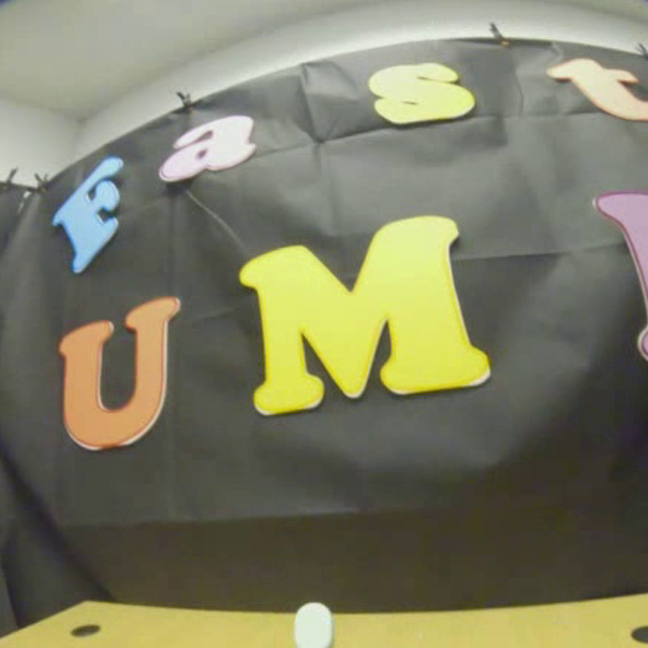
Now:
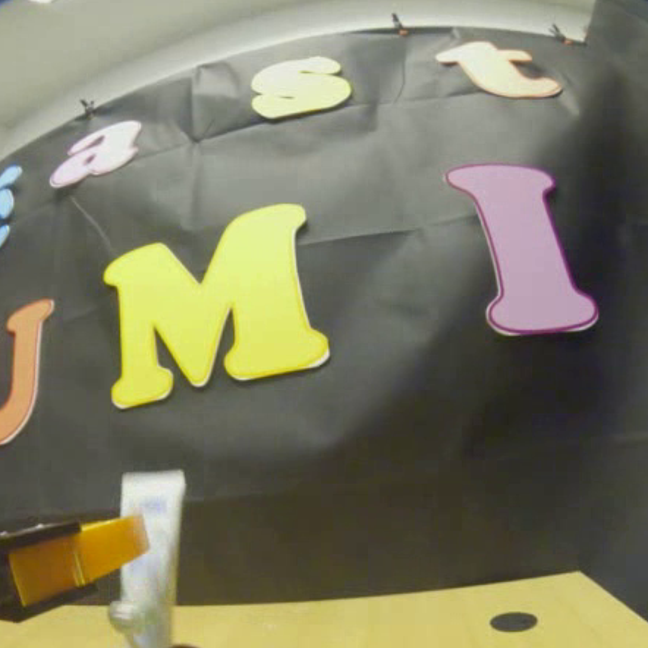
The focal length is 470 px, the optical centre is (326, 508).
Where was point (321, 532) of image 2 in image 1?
[475, 546]
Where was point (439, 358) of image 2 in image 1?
[594, 383]
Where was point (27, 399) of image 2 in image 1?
[153, 399]
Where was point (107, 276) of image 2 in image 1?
[244, 277]
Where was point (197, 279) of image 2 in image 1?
[346, 287]
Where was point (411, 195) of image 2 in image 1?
[556, 217]
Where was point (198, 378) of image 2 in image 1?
[352, 389]
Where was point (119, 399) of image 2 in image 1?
[263, 405]
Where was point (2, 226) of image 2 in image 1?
[108, 219]
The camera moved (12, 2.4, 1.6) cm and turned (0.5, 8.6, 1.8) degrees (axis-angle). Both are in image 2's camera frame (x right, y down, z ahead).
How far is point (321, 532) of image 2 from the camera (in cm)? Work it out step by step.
Match in image 1: (475, 546)
Lens distortion: too large to triangulate
Depth: about 64.5 cm
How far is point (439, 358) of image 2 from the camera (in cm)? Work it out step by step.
Match in image 1: (594, 383)
Lens distortion: too large to triangulate
Depth: about 55.7 cm
